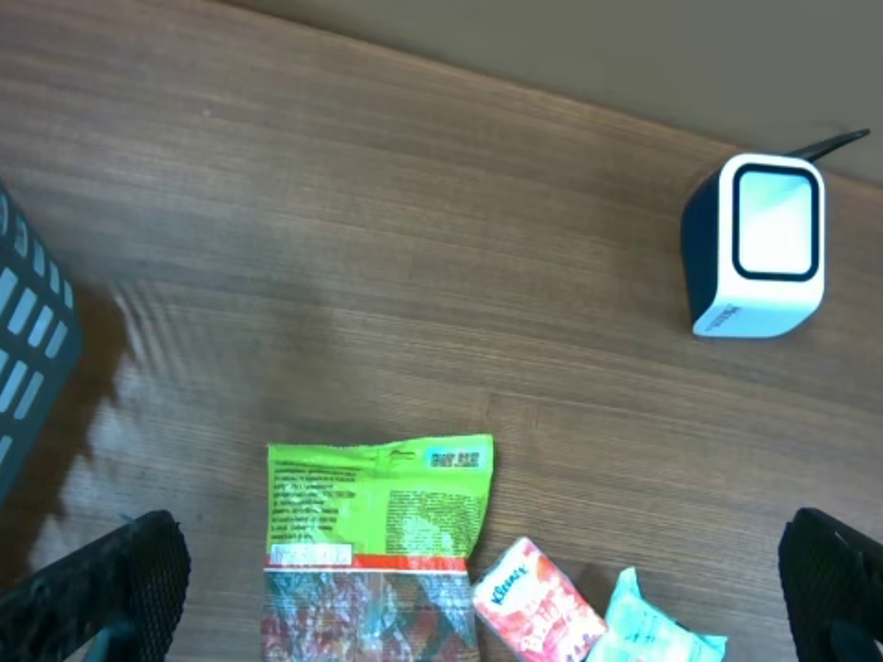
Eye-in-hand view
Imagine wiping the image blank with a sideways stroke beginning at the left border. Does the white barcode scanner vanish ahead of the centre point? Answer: No
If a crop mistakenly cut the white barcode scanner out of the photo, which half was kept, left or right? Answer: Left
